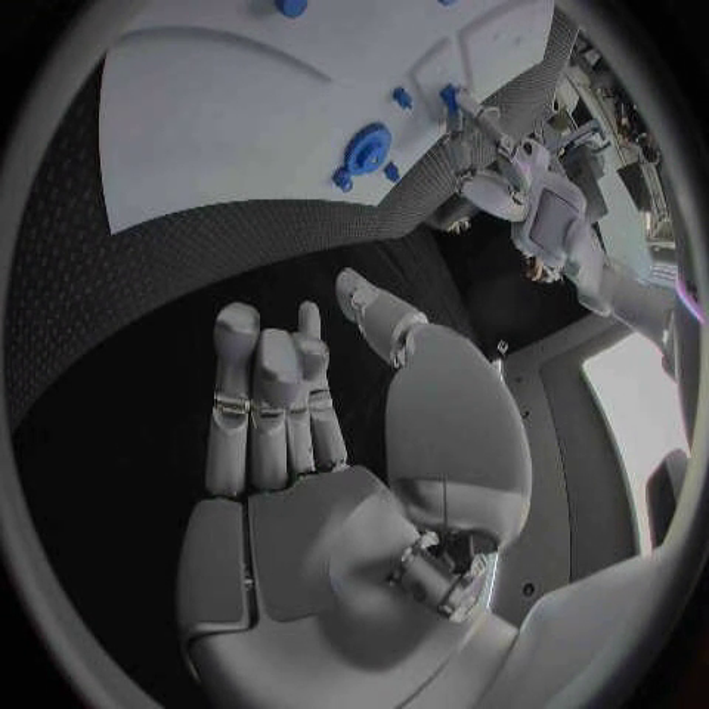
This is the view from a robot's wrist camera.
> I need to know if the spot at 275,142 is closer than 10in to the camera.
Yes
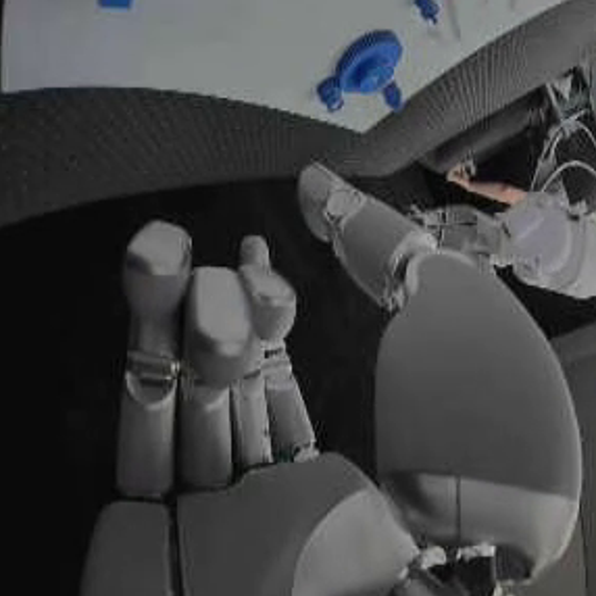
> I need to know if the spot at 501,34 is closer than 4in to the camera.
No
